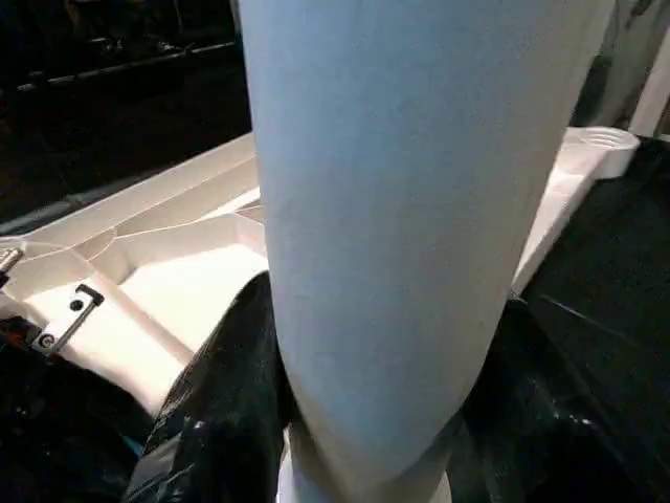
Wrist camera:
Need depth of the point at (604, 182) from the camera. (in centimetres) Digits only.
37.2

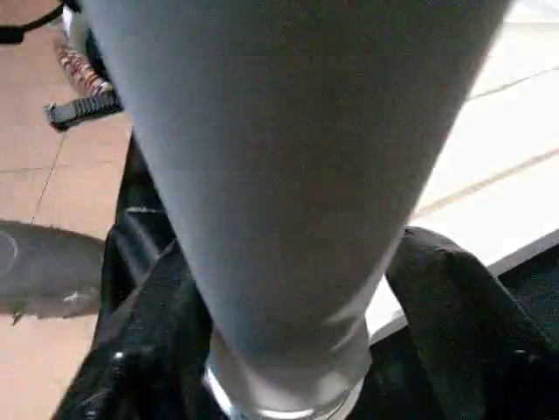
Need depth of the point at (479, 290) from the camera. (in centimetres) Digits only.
6.7

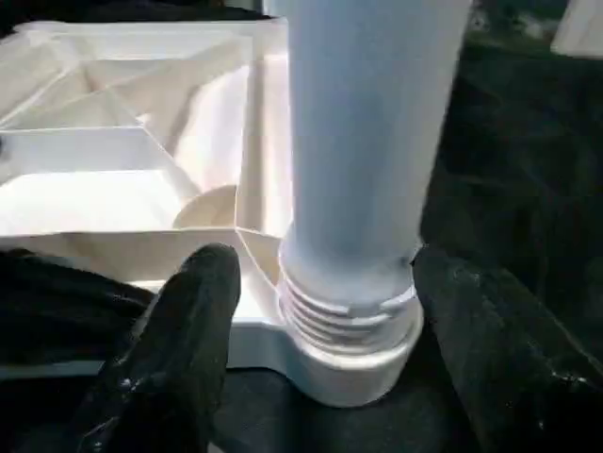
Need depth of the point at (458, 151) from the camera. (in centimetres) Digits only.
26.0

